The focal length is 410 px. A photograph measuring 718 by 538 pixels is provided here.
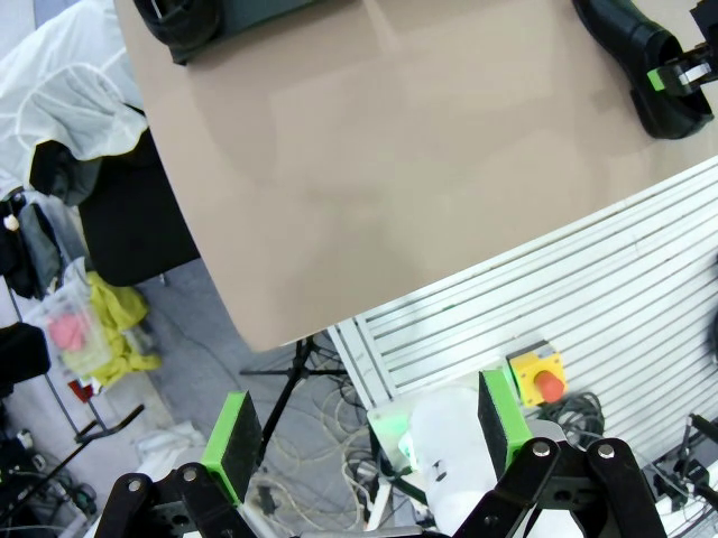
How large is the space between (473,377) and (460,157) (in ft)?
1.18

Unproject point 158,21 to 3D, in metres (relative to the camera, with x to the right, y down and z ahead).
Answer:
(-0.176, -0.218, 0.270)

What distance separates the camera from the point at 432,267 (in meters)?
0.46

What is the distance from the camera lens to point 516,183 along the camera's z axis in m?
0.44

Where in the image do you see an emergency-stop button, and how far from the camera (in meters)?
(539, 376), 0.559 meters

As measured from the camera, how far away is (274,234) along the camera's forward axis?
458 mm

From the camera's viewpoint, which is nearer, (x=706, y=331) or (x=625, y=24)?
(x=625, y=24)

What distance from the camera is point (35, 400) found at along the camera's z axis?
160.1 cm

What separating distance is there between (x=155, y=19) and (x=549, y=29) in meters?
0.44

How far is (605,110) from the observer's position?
0.42m

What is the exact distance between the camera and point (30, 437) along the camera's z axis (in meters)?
1.65

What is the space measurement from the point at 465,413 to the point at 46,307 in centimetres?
155.5

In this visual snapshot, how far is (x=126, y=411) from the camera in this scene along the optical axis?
5.051 feet

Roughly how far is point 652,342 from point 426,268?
1.655 feet

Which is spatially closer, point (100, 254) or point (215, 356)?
point (100, 254)

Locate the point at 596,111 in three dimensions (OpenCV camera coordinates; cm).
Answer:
(28.6, -20.3, 41.8)

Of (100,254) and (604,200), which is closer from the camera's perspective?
(604,200)

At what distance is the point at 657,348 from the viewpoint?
617 millimetres
